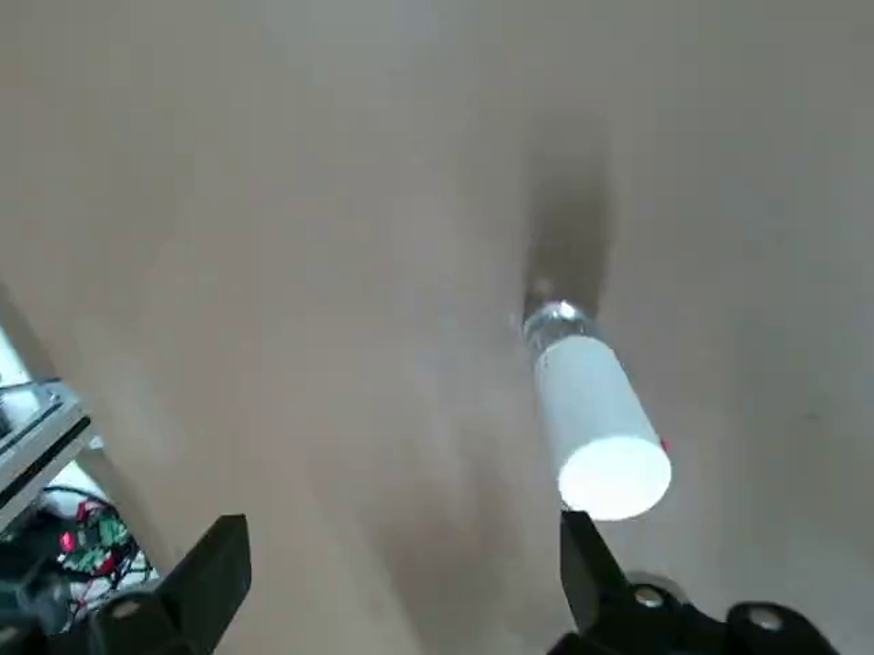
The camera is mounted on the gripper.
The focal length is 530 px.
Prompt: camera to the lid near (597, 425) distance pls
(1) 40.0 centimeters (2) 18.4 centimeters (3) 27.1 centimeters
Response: 3

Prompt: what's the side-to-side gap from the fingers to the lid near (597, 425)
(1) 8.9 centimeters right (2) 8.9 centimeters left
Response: 1

